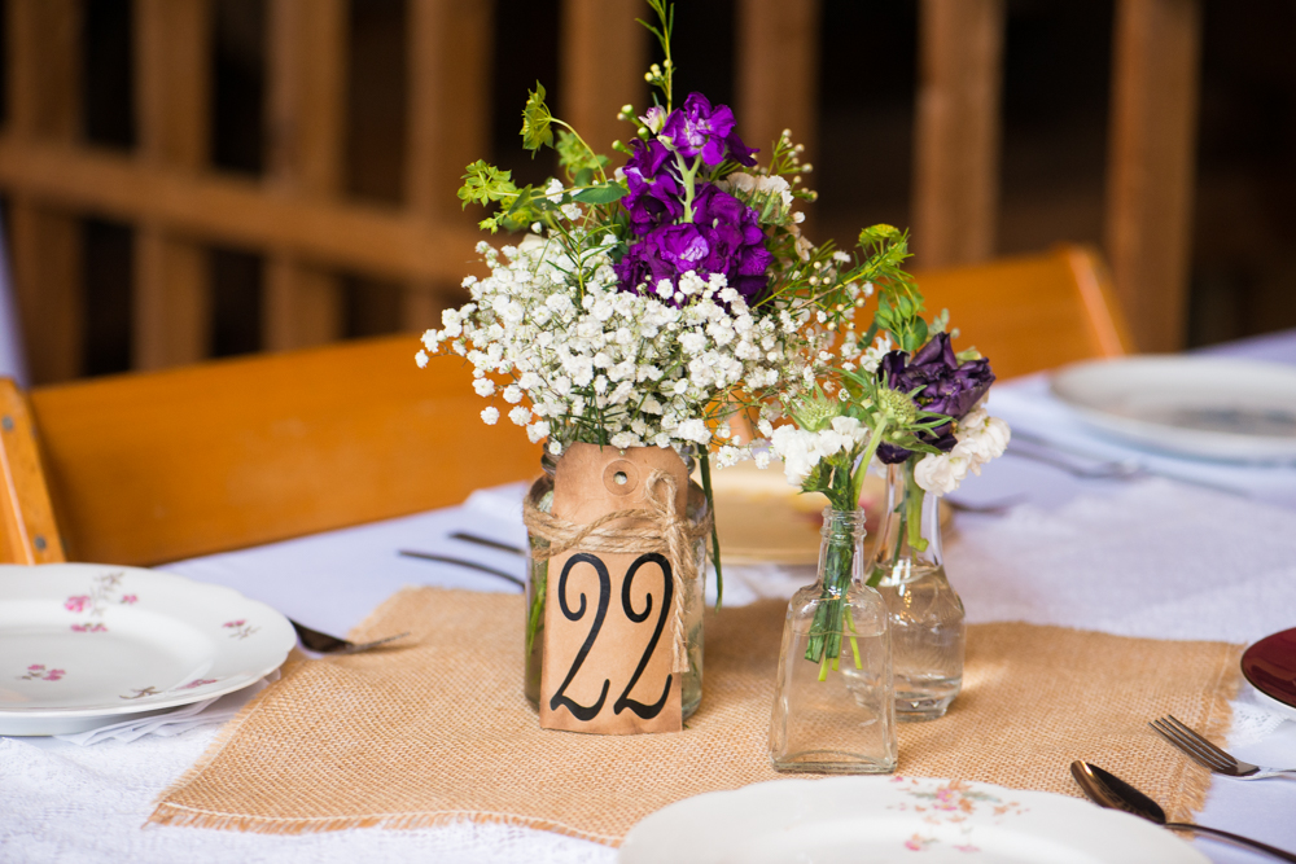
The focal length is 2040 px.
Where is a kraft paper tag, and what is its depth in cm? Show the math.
Location: (608, 608)
Endpoints: (608, 732), (611, 447)
Size in the image = sqrt((611 - 608)**2 + (732 - 447)**2) = 285 px
Physical size ~ 13.1 cm
Distance from the camera = focal length * physical size / size in the image = 2040 * 13.1 / 285 = 93.8 cm
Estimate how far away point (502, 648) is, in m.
1.049
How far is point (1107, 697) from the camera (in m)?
1.006
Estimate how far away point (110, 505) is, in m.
1.263
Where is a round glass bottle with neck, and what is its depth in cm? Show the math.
Location: (918, 600)
Endpoints: (902, 463), (933, 719)
Size in the image = sqrt((933 - 902)**2 + (719 - 463)**2) = 258 px
Physical size ~ 12.4 cm
Distance from the camera = focal length * physical size / size in the image = 2040 * 12.4 / 258 = 98.0 cm
